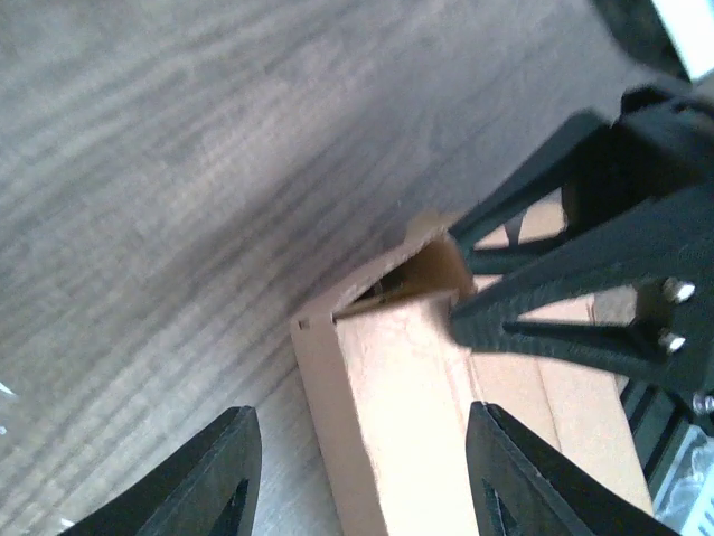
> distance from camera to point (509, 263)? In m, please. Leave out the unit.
0.178
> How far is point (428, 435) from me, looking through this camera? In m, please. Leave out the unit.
0.140
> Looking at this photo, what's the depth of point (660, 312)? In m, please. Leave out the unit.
0.128
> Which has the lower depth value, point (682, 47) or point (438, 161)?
point (682, 47)
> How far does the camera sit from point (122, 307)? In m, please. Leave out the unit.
0.196
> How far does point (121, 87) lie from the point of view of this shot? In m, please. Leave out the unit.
0.207
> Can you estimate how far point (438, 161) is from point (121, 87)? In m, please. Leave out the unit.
0.172
